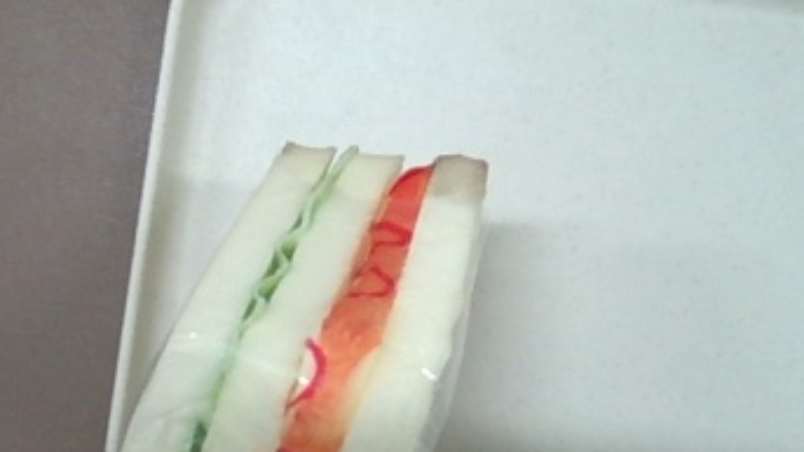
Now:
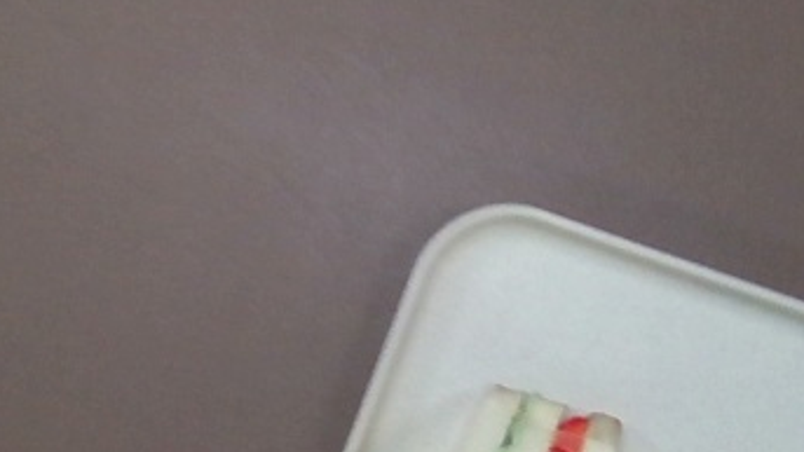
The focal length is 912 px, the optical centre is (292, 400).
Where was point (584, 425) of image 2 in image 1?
[426, 178]
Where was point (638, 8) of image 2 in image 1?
out of view
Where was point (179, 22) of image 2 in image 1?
out of view
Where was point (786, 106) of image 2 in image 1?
out of view
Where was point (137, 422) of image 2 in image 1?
out of view
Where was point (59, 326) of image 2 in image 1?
out of view
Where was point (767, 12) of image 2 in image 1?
out of view
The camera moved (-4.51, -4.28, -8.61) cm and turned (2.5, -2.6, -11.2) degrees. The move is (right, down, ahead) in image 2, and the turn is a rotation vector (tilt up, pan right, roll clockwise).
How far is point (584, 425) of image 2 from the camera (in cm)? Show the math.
Match in image 1: (426, 178)
Lens distortion: small
Without the rotation = (426, 178) rotated by (-2.5, 2.6, 11.2) degrees = (504, 252)
Shift in y = 252 - 425 = -173 px
Pixels from centre = 252 - 400 = -148 px
Depth = (focal length · move down - pixels from centre · move ahead) / shift = (912 · (-4.28) - (-148) · (-8.61)) / (-173) = (-3903.36 - 1274.28) / (-173) = -5177.64 / (-173) = 29.9 cm
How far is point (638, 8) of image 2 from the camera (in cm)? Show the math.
Match in image 1: out of view, so can't triangulate
Depth ≈ 31.3 cm
